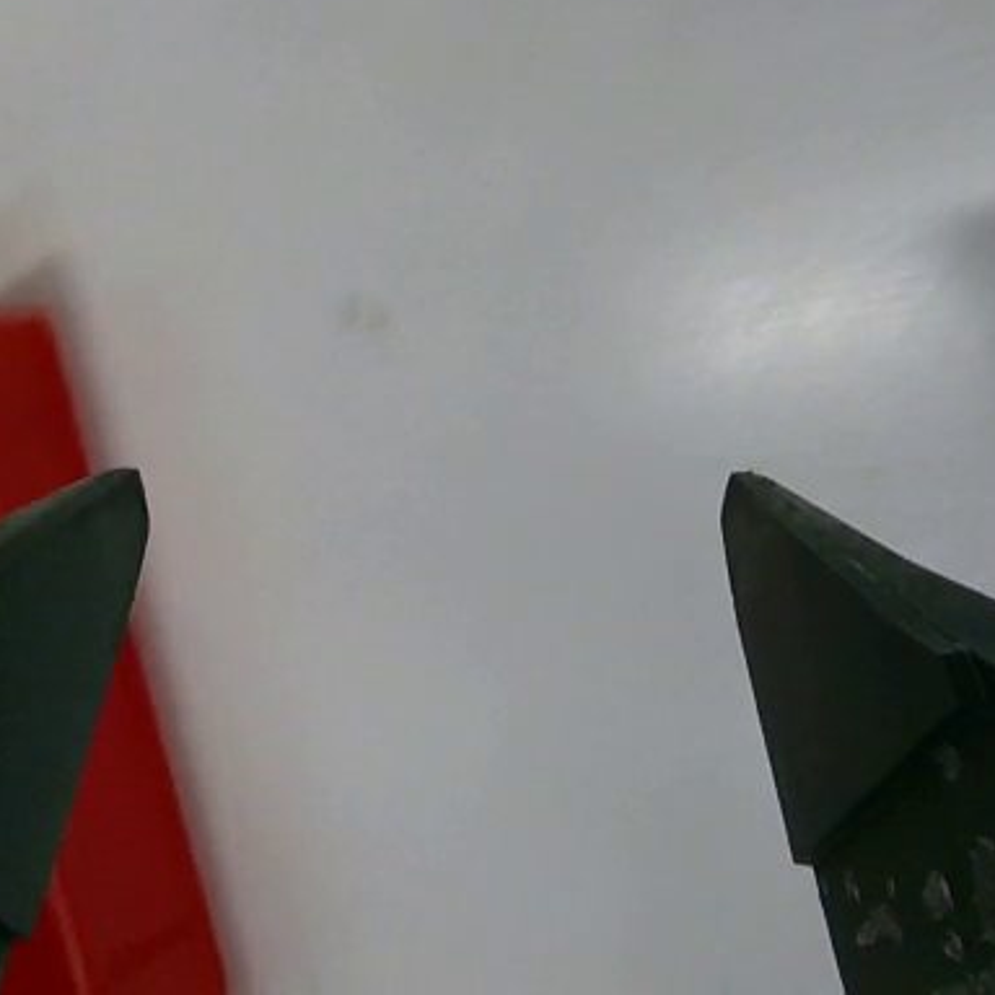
**Question:** Would lining up on the point @ column 6, row 410 mean heading right? Reply YES or NO.
**Answer:** NO

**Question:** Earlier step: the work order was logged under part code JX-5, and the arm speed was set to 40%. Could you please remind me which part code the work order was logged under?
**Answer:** The work order was logged under part code JX-5.

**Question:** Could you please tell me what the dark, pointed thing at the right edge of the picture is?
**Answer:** A gripper finger

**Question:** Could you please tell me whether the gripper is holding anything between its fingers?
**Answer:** No, there is nothing held between the gripper's fingers.

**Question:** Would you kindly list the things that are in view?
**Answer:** Two dark gripper fingers, a red object and a pale, shiny surface are in view.

